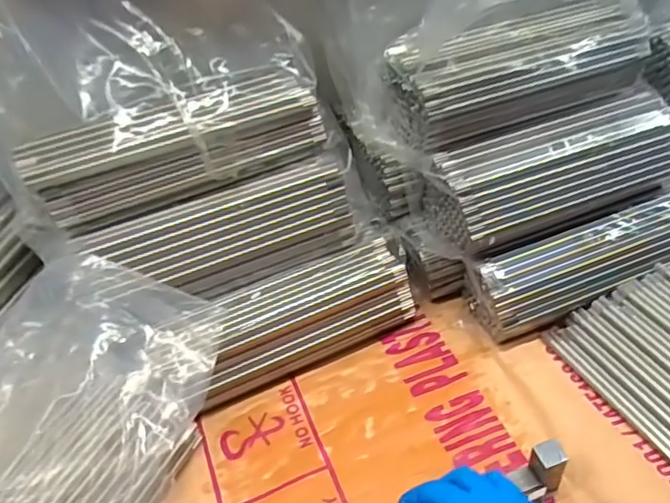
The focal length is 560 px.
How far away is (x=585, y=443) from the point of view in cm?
41.9

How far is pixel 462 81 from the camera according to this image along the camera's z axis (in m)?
0.490

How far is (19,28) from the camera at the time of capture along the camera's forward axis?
1.452ft

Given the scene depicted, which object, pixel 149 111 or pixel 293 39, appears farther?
pixel 293 39

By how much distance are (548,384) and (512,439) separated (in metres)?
0.067

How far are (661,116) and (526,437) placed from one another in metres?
0.327

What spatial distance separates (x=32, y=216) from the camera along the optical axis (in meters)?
0.540

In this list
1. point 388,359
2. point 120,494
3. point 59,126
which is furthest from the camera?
point 388,359

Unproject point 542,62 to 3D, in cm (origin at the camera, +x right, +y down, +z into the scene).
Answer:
(18.3, -16.0, 50.1)

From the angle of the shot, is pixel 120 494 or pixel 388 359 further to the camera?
pixel 388 359

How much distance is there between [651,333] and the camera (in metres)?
0.480

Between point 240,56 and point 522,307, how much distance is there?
13.07 inches

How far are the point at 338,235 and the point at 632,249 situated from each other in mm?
284

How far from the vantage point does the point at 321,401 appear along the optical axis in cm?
49.1

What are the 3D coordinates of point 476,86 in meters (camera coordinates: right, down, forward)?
(0.124, -0.137, 0.497)

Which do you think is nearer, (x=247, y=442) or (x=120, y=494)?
(x=120, y=494)

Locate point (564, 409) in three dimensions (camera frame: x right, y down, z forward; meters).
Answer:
(0.199, 0.136, 0.450)

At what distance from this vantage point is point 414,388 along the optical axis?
1.605ft

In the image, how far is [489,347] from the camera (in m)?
0.514

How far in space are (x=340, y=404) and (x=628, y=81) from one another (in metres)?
0.430

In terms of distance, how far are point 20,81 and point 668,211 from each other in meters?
0.552

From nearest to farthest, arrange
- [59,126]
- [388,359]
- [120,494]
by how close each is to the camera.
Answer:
[120,494]
[59,126]
[388,359]

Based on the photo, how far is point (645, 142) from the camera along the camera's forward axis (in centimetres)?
51.4
